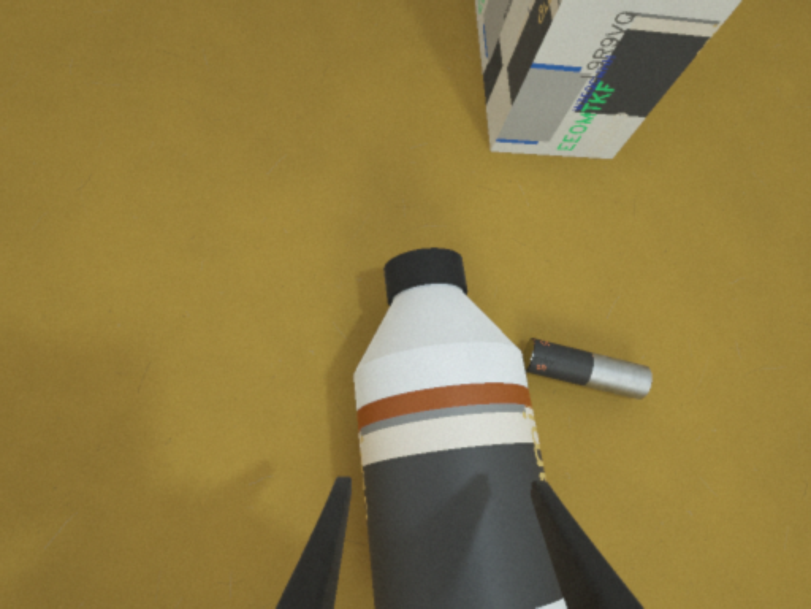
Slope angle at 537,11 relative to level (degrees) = 90
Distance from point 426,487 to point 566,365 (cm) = 9.1
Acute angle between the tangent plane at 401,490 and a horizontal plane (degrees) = 45
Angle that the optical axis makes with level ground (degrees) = 68
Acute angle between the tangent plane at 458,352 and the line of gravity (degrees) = 90
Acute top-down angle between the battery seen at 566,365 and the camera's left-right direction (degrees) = 12
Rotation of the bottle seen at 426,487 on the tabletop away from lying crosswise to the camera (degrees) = 83
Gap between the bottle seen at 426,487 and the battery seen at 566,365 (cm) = 1.6
